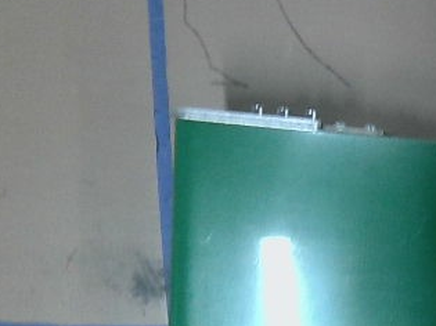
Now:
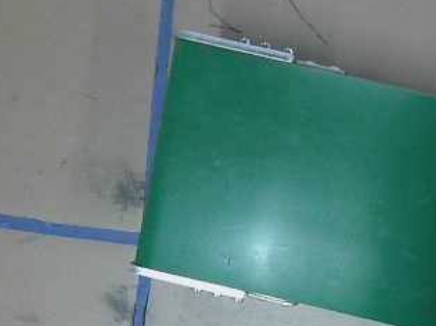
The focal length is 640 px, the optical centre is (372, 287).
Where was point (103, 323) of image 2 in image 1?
out of view
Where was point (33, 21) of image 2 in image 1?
[10, 103]
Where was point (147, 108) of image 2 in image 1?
[153, 186]
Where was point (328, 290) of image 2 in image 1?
out of view
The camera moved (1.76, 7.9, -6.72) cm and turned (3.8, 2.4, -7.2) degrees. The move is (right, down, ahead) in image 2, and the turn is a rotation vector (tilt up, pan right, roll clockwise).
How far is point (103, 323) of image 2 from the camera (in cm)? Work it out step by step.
Same point in image 1: out of view, so can't triangulate
Depth by eye: about 51.1 cm
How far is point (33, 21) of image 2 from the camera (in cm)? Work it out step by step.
Same point in image 1: (10, 103)
Lens distortion: small
Without the rotation = (10, 103) rotated by (-3.8, -2.4, 7.2) degrees = (5, 99)
Shift in y = 99 - 21 = 78 px
Pixels from centre = 99 - 287 = -188 px
Depth = (focal length * move down - pixels from centre * move ahead) / shift = (640 * 7.9 - (-188) * (-6.72)) / 78 = (5056 - 1263.36) / 78 = 3792.64 / 78 = 48.6 cm
